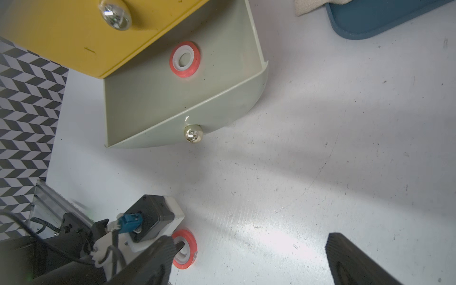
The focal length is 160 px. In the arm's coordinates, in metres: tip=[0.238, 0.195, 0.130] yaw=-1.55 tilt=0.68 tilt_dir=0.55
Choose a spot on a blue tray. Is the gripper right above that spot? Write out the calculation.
Blue tray: at (360, 19)
Spot straight below the gripper: (277, 201)
Gap right in the picture ≈ 0.099 m
Gap up in the picture ≈ 0.201 m
Picture right, in the arm's axes = (cos(yaw), sin(yaw)) = (cos(-1.55), sin(-1.55)) = (0.021, -1.000)
Picture up, in the arm's axes = (-sin(yaw), cos(yaw)) = (1.000, 0.021)
Move = gap right × picture right + gap up × picture up = 0.099 × (0.021, -1.000) + 0.201 × (1.000, 0.021) = (0.203, -0.095) m
Target = tip + move = (0.238, 0.195) + (0.203, -0.095) = (0.441, 0.100) m
Distance to move = √(0.203² + (-0.095)²) = 0.224 m
Lined up (within 0.02 m)? 0.224 ≥ 0.02, so no
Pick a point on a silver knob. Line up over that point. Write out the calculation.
Silver knob: at (114, 10)
Spot straight below the gripper: (277, 201)
Gap right in the picture ≈ -0.106 m
Gap up in the picture ≈ 0.159 m
Picture right, in the arm's axes = (cos(yaw), sin(yaw)) = (cos(-1.55), sin(-1.55)) = (0.021, -1.000)
Picture up, in the arm's axes = (-sin(yaw), cos(yaw)) = (1.000, 0.021)
Move = gap right × picture right + gap up × picture up = -0.106 × (0.021, -1.000) + 0.159 × (1.000, 0.021) = (0.157, 0.109) m
Target = tip + move = (0.238, 0.195) + (0.157, 0.109) = (0.395, 0.304) m
Distance to move = √(0.157² + 0.109²) = 0.191 m
Lined up before moving (within 0.02 m)? 0.191 ≥ 0.02, so no
